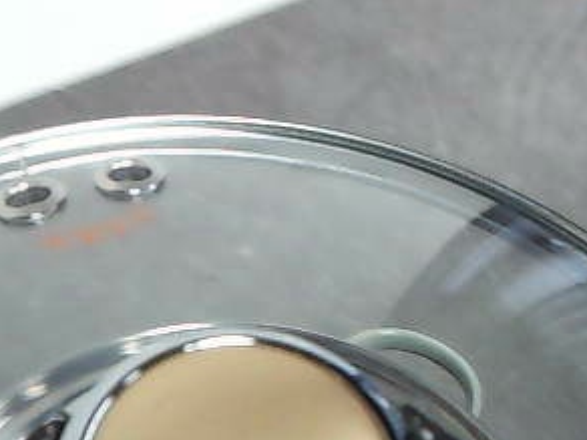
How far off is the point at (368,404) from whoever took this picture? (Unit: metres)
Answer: 0.106
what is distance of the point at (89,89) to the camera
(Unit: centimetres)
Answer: 81.1
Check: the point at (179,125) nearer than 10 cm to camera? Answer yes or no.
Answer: No
